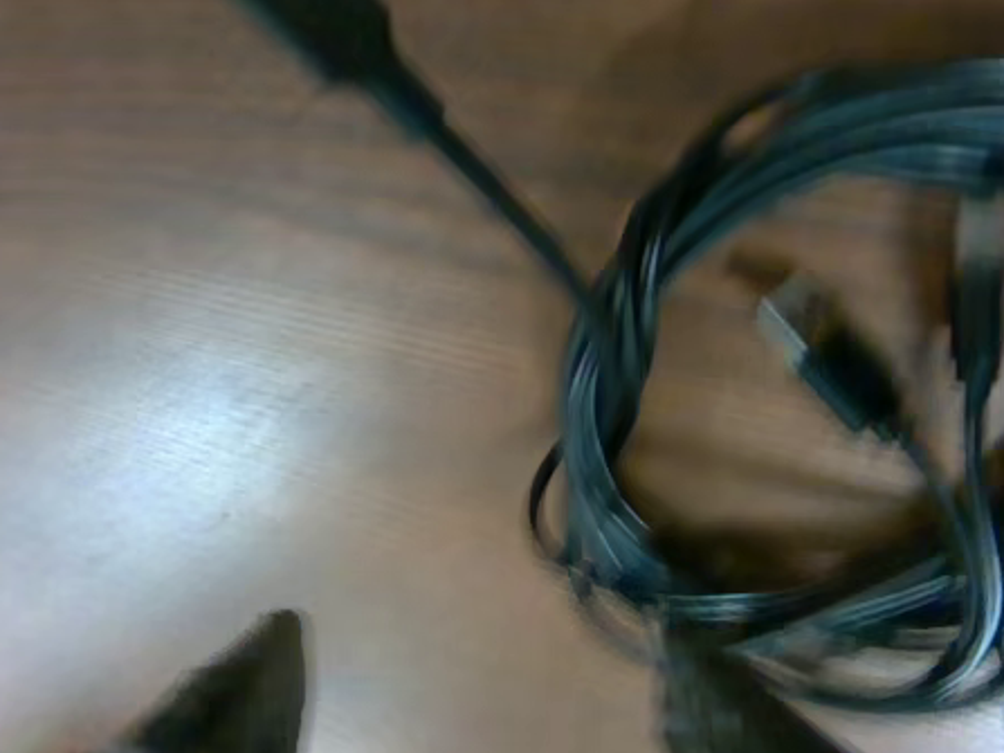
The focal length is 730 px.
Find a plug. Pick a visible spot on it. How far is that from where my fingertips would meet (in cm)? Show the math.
Where the fingertips would meet: pixel (488, 651), depth: about 9.5 cm
Plug: pixel (834, 360), depth: about 14.2 cm
Ahead = object depth - fingertip depth = 14.2 - 9.5 = 4.7 cm
Right of the fingertips: about 6.7 cm
Down from the fingertips: about -3.9 cm
Total distance = sqrt(ahead^2 + right^2 + down^2) = sqrt(4.7^2 + 6.7^2 + (-3.9)^2) = 9.1 cm
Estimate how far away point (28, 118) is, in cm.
21.4
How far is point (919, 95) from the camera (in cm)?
12.2
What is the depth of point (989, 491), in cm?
13.7
